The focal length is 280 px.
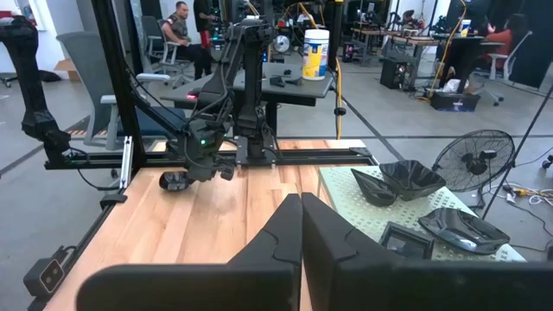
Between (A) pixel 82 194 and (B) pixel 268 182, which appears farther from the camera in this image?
(A) pixel 82 194

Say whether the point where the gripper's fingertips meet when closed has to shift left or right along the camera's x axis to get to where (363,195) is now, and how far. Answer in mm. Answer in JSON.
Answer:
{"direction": "right", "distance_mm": 145}

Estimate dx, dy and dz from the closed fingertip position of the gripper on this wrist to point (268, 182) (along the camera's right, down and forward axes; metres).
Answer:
(-0.029, 0.054, 0.677)

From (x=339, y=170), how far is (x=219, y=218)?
29.2cm

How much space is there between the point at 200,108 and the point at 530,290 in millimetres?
644

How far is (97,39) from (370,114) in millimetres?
2980

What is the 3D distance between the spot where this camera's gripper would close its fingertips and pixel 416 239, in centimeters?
34.4

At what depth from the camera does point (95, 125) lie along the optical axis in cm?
165.1

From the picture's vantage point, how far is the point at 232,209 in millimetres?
678

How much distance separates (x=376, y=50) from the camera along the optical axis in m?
6.19

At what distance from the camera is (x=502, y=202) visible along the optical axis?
6.888 ft

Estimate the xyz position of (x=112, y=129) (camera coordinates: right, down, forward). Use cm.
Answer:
(-88.5, -15.2, 152.5)

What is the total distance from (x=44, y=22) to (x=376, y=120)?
4455 millimetres

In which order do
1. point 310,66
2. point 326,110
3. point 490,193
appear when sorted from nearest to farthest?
1. point 310,66
2. point 490,193
3. point 326,110

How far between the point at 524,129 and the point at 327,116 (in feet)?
7.56

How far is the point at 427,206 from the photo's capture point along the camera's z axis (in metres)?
0.47

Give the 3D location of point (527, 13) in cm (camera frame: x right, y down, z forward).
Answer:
(351.9, -199.7, 388.4)

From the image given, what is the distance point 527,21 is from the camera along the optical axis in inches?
154.30

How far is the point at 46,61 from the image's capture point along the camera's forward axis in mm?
3805

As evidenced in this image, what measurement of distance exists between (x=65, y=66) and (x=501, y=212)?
4.97 meters

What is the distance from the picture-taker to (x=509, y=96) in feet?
14.54

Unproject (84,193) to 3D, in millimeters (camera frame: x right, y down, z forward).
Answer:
(-1355, 258, 1981)

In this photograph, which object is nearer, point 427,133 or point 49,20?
point 427,133

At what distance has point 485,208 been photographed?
200.8 cm

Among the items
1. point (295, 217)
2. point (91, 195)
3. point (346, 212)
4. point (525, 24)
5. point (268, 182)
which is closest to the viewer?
point (295, 217)

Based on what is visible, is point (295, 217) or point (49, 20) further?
point (49, 20)

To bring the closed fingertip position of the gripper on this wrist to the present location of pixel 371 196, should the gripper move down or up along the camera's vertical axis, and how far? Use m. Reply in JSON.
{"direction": "down", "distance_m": 0.049}
